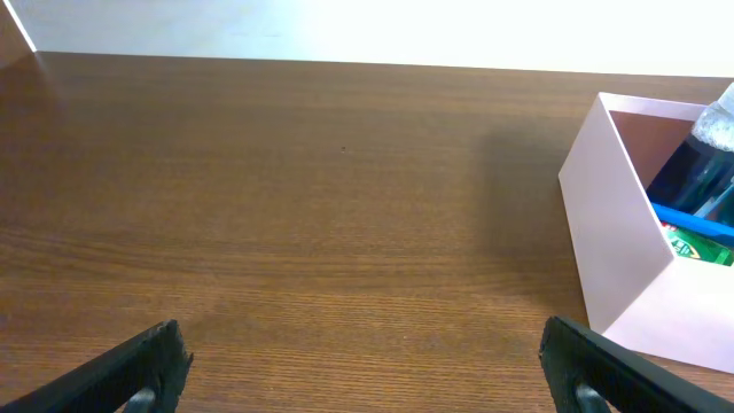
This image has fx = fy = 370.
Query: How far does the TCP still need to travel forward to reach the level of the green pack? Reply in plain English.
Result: About 166 millimeters.
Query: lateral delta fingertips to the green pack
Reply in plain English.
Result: About 245 millimeters right.
